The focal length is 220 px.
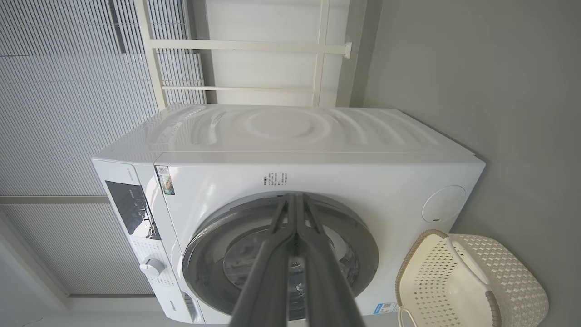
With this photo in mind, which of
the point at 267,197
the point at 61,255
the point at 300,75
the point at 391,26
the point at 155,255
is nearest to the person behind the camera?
the point at 267,197

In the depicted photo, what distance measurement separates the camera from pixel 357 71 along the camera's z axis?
108.0cm

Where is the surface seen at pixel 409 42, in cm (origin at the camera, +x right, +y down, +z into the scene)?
(42.5, -48.6, 76.0)

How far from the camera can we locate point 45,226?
1659 millimetres

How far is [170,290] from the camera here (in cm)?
62.6

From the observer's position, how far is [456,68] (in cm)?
56.5

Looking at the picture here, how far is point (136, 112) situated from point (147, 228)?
1172mm

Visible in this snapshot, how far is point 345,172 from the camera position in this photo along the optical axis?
44.9cm

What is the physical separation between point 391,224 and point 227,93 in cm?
118.4

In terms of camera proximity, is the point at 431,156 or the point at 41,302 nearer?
the point at 431,156

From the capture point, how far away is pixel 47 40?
1140 millimetres

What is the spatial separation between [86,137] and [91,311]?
5.071 ft

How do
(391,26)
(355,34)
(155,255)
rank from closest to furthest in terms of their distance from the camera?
(155,255) → (391,26) → (355,34)

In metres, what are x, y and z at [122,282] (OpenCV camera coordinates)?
(-1.486, 0.914, 1.956)

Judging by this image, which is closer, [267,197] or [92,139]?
[267,197]

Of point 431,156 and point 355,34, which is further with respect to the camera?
point 355,34

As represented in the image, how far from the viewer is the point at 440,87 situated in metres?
0.621

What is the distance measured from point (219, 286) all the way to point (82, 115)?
1488 mm

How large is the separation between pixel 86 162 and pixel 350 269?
181.8 cm

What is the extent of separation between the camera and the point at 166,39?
1070mm

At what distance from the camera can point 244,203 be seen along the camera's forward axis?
1.487 ft

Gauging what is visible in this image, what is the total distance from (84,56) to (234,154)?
4.659 feet

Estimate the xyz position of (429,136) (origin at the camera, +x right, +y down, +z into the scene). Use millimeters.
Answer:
(378, -119, 587)
